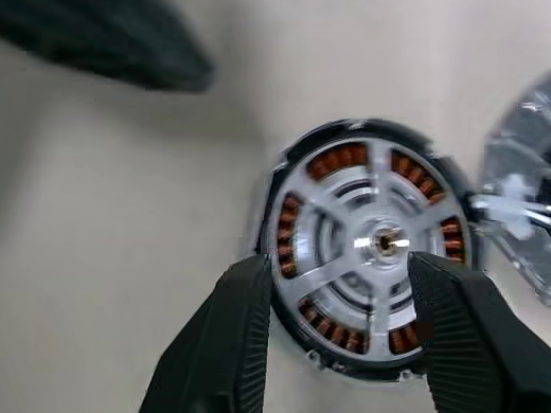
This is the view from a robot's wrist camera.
**Question:** Can the camera see the spoked rotor right now?
**Answer:** Yes.

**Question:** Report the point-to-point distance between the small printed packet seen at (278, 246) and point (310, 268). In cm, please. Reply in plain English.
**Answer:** I'd need a view that shows the small printed packet, and this one doesn't.

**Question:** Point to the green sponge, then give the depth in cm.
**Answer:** The camera can't see the green sponge from here.

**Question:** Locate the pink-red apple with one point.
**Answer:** The camera can't see the pink-red apple from here.

